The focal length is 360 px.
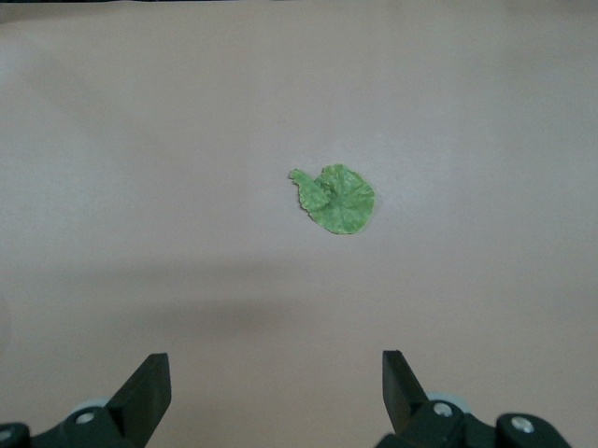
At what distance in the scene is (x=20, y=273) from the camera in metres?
0.599

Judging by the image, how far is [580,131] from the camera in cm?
58.9

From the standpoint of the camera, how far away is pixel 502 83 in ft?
1.928

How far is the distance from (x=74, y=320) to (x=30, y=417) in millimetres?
182

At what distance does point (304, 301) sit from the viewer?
599 millimetres

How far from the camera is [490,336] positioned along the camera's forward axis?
60.0cm

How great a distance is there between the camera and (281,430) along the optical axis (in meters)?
0.606

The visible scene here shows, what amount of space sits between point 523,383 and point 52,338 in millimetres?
796

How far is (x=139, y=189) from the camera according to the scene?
59.5cm

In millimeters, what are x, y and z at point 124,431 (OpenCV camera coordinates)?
(-56, 65, 113)

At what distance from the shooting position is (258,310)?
600 millimetres

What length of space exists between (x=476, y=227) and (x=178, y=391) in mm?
567

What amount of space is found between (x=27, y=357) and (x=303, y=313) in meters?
0.471

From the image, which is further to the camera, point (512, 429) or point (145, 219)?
point (145, 219)

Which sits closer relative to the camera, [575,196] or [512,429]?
[512,429]

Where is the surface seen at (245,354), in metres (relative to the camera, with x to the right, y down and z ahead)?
(-0.093, 0.215, 0.602)

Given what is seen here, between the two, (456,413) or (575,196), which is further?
(575,196)

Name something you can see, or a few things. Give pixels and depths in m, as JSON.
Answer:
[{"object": "leaf", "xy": [335, 198], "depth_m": 0.588}]
